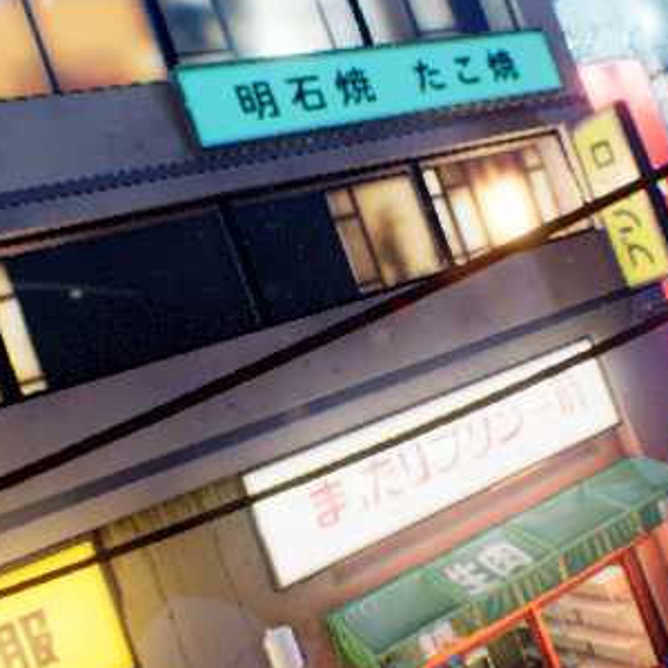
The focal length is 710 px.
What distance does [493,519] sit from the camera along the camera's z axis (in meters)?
8.98

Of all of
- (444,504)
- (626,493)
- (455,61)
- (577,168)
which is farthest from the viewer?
(577,168)

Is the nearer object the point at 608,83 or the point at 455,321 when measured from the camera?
the point at 455,321

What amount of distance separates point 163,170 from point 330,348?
2.70 m

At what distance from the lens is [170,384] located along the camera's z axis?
24.4ft

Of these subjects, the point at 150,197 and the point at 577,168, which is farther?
the point at 577,168

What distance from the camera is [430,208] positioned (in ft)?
31.1

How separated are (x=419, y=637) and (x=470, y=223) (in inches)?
228

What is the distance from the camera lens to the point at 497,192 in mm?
10691

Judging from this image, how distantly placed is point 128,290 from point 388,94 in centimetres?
418

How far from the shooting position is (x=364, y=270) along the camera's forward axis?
9.44m

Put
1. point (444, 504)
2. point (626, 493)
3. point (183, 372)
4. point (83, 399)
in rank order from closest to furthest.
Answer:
point (83, 399) → point (183, 372) → point (444, 504) → point (626, 493)

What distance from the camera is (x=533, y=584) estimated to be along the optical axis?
25.7ft

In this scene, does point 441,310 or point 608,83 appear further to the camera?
point 608,83

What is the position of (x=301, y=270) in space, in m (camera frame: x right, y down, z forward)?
(-0.40, -0.79, 9.12)

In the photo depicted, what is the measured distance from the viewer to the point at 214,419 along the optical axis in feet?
24.7

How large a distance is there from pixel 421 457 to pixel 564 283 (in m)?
3.40

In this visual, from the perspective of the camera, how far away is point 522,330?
950 cm

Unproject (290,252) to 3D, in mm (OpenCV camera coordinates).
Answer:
(-535, -1010, 9107)

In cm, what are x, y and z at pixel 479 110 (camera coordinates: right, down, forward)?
(205, -309, 1007)

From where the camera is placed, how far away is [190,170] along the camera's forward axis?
319 inches

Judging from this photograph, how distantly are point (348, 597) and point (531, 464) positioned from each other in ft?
9.88

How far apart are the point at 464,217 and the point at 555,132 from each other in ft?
6.54
